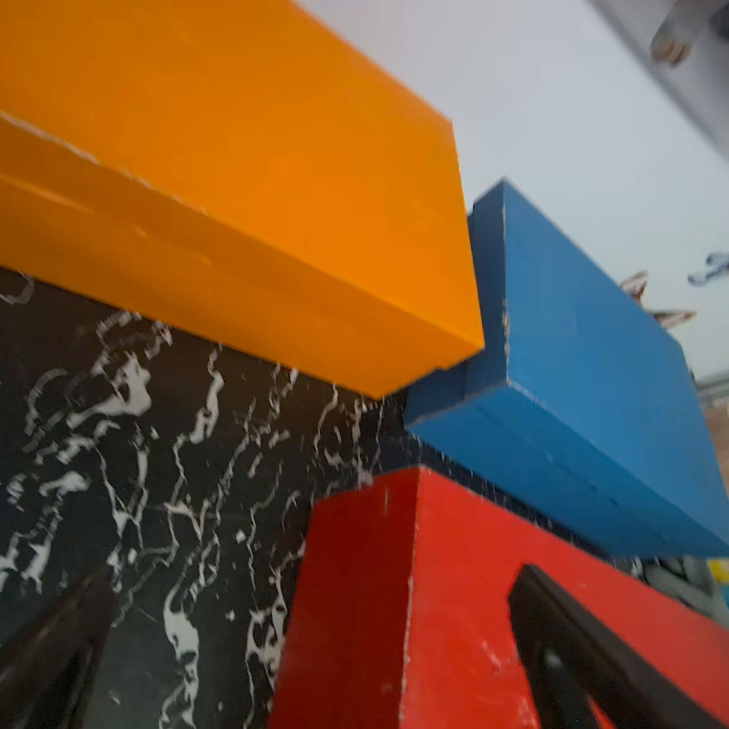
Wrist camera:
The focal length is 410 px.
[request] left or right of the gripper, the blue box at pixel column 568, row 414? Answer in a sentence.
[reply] The side of the gripper that the blue box at pixel column 568, row 414 is on is the right.
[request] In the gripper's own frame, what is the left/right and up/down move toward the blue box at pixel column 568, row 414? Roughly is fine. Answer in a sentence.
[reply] Aligning the claw with the blue box at pixel column 568, row 414 in the gripper's own frame takes 195 mm to the right and 91 mm down.
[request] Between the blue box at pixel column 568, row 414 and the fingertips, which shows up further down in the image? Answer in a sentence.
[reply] The fingertips are further down in the image.
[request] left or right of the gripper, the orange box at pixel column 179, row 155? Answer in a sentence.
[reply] The side of the gripper that the orange box at pixel column 179, row 155 is on is the left.
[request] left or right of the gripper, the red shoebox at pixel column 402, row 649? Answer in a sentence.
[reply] The side of the gripper that the red shoebox at pixel column 402, row 649 is on is the right.
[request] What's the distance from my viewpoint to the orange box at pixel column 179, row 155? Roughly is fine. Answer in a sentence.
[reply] Along the camera's viewing axis, the orange box at pixel column 179, row 155 is 214 mm out.
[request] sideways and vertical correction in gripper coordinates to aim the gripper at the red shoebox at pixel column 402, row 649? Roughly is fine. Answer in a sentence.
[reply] The sideways and vertical offset from the gripper's axis to the red shoebox at pixel column 402, row 649 is 38 mm to the right and 98 mm down.
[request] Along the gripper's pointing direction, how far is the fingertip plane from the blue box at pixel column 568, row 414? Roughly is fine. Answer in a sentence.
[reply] The along-axis distance from the fingertips to the blue box at pixel column 568, row 414 works out to 199 mm.
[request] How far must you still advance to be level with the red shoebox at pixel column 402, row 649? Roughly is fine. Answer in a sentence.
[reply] Along the tool axis, the red shoebox at pixel column 402, row 649 sits beyond the tool tip by 42 mm.
